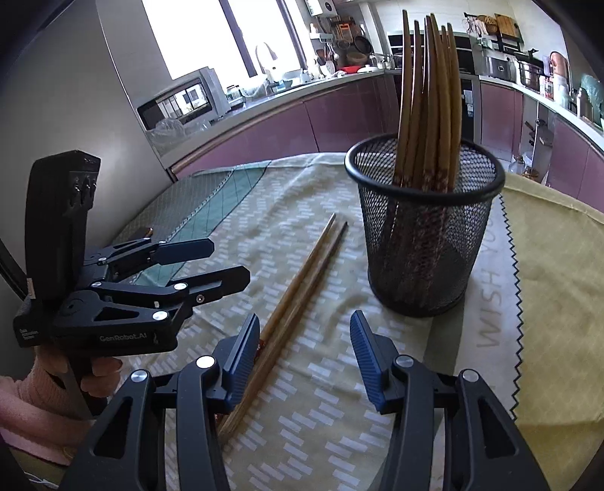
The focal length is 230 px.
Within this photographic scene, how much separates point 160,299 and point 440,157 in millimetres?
178

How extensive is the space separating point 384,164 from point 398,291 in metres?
0.084

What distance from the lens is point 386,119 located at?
6.198 feet

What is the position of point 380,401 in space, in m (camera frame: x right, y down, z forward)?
(0.026, 0.048, 0.066)

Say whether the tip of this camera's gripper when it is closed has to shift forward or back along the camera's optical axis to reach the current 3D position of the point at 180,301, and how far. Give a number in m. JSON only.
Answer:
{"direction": "back", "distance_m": 0.018}

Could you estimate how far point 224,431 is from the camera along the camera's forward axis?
12.0 cm

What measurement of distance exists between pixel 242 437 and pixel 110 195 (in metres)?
0.565

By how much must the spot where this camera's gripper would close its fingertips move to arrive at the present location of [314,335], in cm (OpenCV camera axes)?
(0.7, 1.6, 2.9)

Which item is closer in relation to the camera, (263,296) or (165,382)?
(165,382)

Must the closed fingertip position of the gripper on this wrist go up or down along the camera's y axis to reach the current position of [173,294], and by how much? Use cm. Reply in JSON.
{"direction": "up", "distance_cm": 1.9}

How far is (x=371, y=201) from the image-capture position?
108mm

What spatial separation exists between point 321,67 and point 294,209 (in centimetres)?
224.4

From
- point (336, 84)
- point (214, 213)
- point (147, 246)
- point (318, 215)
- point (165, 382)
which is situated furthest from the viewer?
point (336, 84)

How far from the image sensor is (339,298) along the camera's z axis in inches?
6.85

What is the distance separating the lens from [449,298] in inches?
5.16

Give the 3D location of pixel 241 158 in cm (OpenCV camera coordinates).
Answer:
(-23.1, -38.0, 77.4)

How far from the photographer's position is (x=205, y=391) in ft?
0.211

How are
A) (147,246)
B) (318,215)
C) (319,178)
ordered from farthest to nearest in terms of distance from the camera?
(319,178), (318,215), (147,246)

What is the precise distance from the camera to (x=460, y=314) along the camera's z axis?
0.432 feet

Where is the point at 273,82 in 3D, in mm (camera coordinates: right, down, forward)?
(-210, -1264, 1274)

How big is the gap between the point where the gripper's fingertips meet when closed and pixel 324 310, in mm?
44

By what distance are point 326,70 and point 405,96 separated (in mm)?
2282

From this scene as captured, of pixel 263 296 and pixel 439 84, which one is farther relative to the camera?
pixel 263 296

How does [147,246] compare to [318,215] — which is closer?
[147,246]

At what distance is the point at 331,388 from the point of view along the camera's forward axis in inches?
5.08

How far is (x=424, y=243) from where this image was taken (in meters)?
0.099

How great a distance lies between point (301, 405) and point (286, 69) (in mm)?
2053
